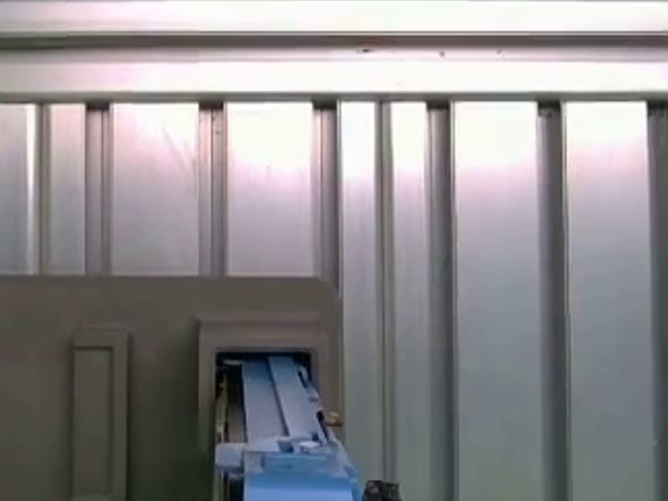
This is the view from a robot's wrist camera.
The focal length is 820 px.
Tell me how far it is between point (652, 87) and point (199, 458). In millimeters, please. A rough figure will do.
About 204 mm.
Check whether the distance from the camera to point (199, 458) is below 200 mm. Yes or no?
No.
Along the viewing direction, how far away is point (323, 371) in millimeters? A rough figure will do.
About 278 mm.
